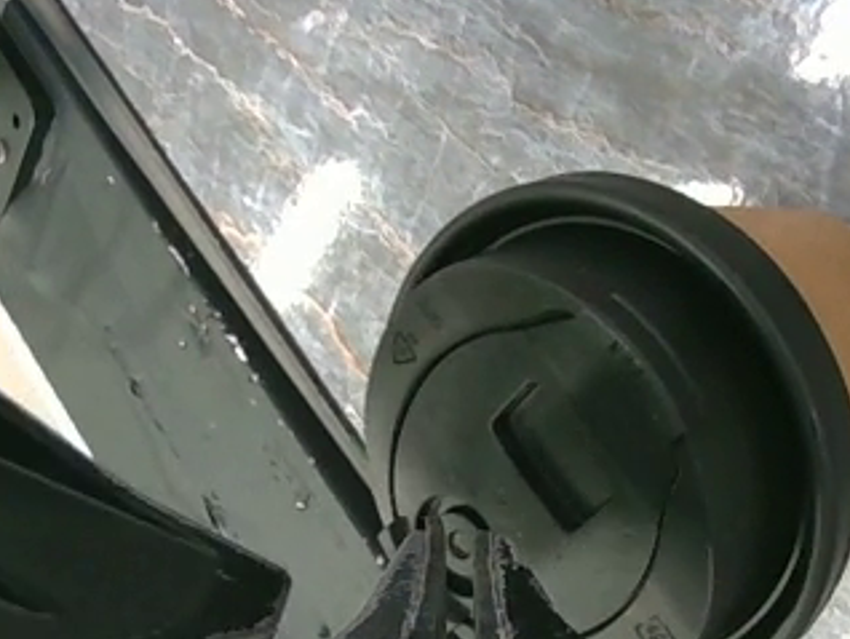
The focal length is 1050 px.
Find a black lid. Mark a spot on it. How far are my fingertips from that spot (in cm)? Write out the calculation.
Where the fingertips would meet: at (460, 557), depth ≈ 14.9 cm
Black lid: at (605, 383), depth ≈ 13.8 cm
Ahead = object depth − fingertip depth = 13.8 − 14.9 = -1.1 cm
Right of the fingertips ≈ 1.9 cm
Down from the fingertips ≈ -2.4 cm
Distance = √(ahead² + right² + down²) = √((-1.1)² + 1.9² + (-2.4)²) = 3.3 cm
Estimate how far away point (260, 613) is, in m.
0.156
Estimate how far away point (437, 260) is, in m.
0.173
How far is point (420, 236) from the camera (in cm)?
30.4
